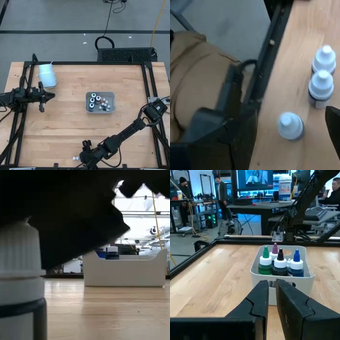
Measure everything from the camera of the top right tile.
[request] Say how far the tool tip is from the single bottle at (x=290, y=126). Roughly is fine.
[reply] 0.02m
